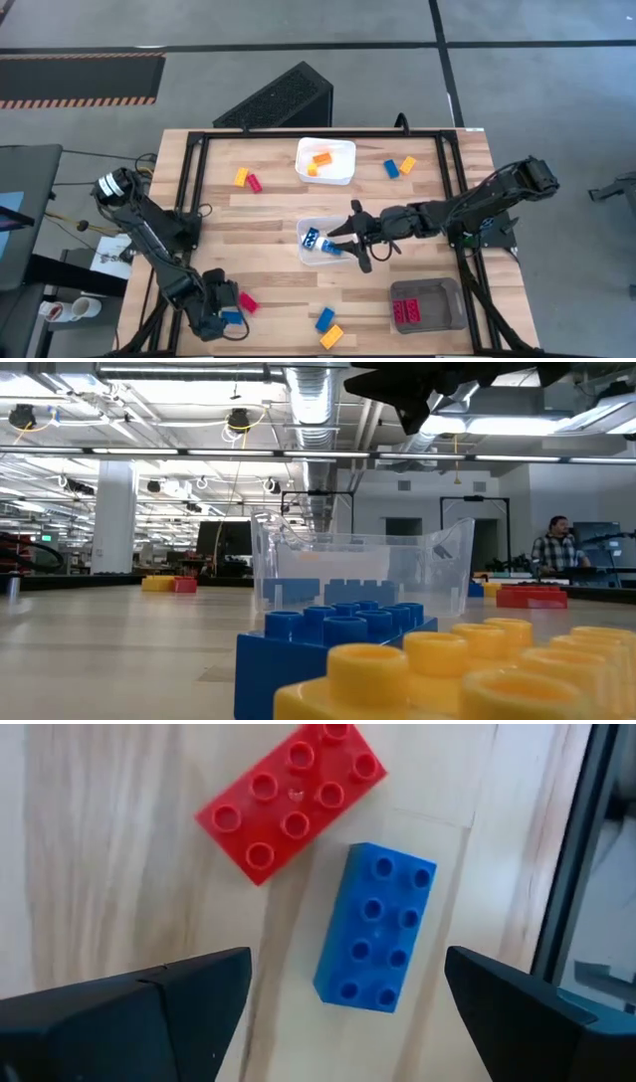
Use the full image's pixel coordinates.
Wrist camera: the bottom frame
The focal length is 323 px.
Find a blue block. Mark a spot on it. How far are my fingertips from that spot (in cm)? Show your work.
Where the fingertips would meet: at (351, 962), depth ≈ 11.0 cm
Blue block: at (376, 927), depth ≈ 13.0 cm
Forward = object depth - fingertip depth = 13.0 - 11.0 = 2.0 cm
Right of the fingertips ≈ 1.2 cm
Down from the fingertips ≈ -1.0 cm
Total distance = sqrt(forward^2 + right^2 + down^2) = sqrt(2.0^2 + 1.2^2 + (-1.0)^2) = 2.5 cm
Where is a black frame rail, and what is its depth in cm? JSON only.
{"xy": [586, 873], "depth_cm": 17.6}
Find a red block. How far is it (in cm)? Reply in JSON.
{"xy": [291, 797], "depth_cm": 11.5}
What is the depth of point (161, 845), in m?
0.12
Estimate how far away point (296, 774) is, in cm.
11.4
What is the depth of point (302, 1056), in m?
0.15
